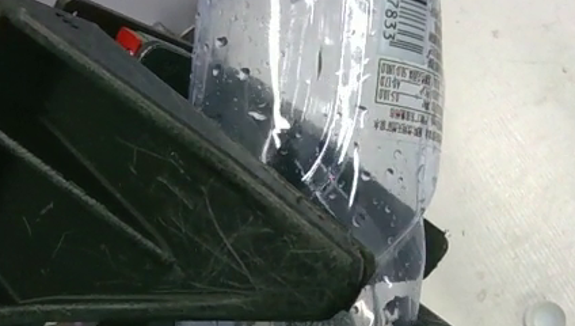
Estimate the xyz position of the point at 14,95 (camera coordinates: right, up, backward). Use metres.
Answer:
(-0.052, 0.013, -0.114)

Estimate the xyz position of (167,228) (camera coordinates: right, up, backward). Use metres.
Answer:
(-0.022, -0.012, -0.107)

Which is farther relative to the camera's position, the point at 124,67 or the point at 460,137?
the point at 460,137

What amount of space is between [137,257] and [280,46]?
5.0 centimetres

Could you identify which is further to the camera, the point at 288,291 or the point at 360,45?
the point at 360,45

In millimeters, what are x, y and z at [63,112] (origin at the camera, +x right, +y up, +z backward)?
(-43, 10, -115)

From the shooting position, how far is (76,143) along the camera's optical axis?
114mm

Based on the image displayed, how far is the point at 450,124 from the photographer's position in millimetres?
543

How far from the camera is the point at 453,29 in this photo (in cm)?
57.1

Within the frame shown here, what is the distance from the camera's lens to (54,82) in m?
0.115

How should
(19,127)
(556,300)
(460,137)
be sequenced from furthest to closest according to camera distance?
(460,137) → (556,300) → (19,127)

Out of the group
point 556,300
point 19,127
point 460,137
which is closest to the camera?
point 19,127

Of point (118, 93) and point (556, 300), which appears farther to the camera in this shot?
point (556, 300)

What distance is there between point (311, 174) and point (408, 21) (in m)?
0.036

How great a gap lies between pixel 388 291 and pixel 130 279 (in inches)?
1.96

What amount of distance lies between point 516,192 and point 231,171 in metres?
0.451

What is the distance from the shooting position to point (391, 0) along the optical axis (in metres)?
0.120

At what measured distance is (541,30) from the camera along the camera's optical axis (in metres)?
0.539

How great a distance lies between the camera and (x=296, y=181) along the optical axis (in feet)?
0.374

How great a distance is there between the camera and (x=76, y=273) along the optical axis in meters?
0.116

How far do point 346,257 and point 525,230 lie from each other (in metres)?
0.442

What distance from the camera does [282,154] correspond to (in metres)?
0.115
